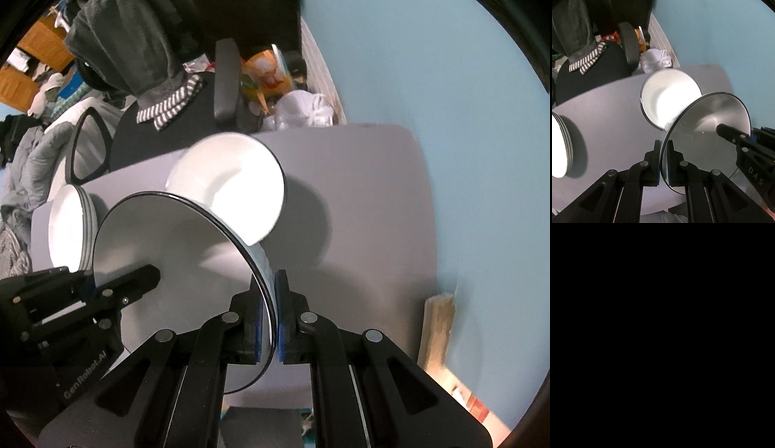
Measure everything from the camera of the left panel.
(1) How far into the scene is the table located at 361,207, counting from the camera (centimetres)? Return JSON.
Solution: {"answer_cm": 22.7}
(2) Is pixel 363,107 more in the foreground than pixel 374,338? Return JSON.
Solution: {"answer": false}
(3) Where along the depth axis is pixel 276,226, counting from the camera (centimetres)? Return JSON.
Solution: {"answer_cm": 24.0}
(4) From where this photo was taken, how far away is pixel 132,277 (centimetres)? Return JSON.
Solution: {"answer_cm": 10.8}
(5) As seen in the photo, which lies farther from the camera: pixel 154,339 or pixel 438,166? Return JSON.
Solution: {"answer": "pixel 438,166"}
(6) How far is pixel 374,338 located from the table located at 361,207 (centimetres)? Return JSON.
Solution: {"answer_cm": 18.9}
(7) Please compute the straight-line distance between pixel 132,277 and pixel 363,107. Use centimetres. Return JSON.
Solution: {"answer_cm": 49.6}
